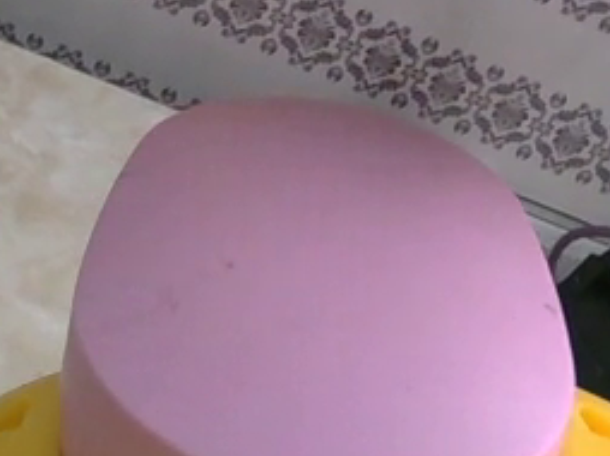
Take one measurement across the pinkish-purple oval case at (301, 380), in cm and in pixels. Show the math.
Physical size ≈ 3.7 cm
Edges: (63, 380), (572, 380)
Size in pixels = 572 - 63 = 509 px
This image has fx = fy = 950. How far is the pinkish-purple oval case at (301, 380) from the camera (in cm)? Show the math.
Distance from the camera = focal length · physical size / size in pixels = 950 · 3.7 / 509 = 6.9 cm
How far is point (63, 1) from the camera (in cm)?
77.0
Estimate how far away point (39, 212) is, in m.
0.57
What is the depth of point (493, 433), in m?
0.06
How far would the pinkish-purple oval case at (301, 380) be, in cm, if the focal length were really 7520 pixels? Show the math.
Distance from the camera = focal length · physical size / size in pixels = 7520 · 3.7 / 509 = 54.7 cm
